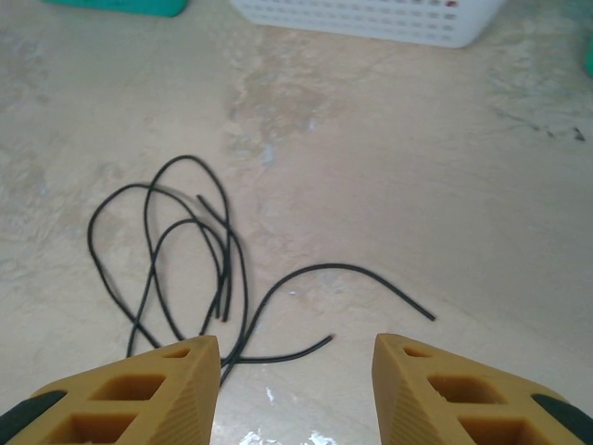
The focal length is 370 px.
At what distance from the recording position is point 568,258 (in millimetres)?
223

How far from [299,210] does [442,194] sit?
102 millimetres

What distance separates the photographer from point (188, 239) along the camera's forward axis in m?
0.290

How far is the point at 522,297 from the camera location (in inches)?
8.82

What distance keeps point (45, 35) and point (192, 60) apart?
19.8 centimetres

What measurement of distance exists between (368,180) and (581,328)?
0.157 m

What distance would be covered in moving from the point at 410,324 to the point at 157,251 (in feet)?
0.639

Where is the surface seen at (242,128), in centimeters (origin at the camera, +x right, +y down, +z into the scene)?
(-4.4, -7.7, 30.6)

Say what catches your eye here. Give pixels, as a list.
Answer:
- black cable [154,263]

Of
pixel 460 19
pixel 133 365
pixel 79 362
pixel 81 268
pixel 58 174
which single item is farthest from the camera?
pixel 58 174

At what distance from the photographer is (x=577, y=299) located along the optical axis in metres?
0.217

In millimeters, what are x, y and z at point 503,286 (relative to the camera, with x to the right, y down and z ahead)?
(132, 41, 228)

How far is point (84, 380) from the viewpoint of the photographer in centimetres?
6.9

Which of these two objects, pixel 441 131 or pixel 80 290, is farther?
pixel 80 290

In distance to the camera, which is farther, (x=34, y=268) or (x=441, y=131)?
(x=34, y=268)

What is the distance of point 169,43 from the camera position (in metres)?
0.352

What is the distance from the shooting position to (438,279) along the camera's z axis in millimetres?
238

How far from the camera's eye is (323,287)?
255mm
